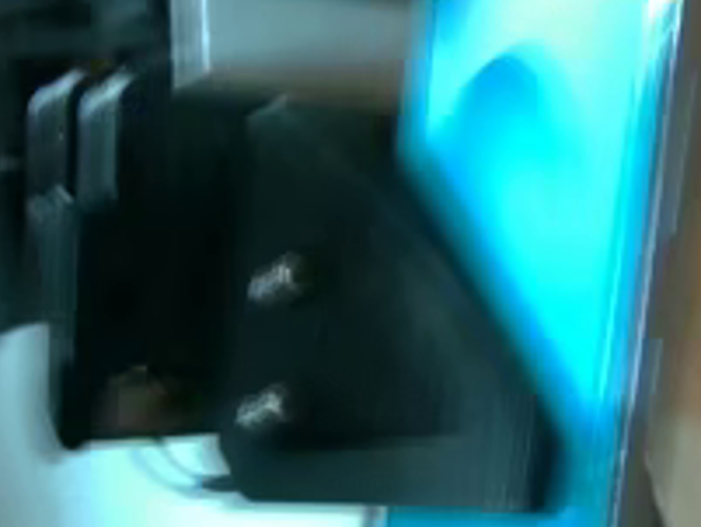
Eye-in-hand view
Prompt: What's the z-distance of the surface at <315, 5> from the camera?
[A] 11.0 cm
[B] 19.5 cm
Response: [B] 19.5 cm

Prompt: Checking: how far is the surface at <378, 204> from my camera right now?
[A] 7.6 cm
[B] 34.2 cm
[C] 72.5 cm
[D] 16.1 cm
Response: [D] 16.1 cm

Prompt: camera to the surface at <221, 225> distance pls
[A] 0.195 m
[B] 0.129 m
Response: [A] 0.195 m

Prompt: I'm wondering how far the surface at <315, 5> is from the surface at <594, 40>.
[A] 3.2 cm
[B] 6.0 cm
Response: [B] 6.0 cm

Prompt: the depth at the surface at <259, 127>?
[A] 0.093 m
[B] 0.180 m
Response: [B] 0.180 m

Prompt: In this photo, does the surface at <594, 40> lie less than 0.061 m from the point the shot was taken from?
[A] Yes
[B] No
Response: [B] No

